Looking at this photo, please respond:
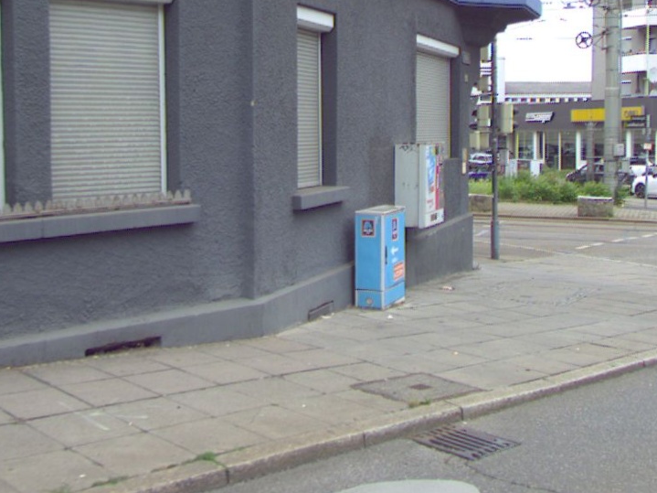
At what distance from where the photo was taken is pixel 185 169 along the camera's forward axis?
7377 millimetres

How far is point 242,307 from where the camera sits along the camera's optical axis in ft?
25.4

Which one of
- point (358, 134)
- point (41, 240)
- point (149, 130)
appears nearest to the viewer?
point (41, 240)

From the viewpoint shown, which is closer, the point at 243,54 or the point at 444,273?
the point at 243,54

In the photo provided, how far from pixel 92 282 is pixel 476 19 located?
9.58 m

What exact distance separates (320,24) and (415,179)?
293cm

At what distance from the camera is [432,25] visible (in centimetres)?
1287

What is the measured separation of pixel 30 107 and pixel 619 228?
67.8 feet

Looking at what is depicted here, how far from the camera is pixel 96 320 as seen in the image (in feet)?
22.5

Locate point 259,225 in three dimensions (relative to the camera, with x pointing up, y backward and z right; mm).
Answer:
(181, -7969, -613)

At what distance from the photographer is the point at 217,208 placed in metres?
7.62

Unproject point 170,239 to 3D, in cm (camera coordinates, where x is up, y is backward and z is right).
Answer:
(5, -731, -130)

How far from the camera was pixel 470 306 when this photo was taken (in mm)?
10530

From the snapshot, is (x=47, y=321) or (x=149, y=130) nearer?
(x=47, y=321)

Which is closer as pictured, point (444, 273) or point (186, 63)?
point (186, 63)

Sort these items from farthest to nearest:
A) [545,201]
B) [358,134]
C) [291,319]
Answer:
[545,201] > [358,134] > [291,319]

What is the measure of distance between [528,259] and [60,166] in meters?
13.2

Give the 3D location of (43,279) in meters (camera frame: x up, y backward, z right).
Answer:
(-0.24, -6.45, -2.08)

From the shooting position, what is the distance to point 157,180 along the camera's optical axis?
739 cm

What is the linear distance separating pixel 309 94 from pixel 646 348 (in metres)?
3.88

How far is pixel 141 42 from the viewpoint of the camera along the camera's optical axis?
7.15 metres

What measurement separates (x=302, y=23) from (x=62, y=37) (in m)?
2.87

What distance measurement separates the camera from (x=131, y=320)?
7.03 m
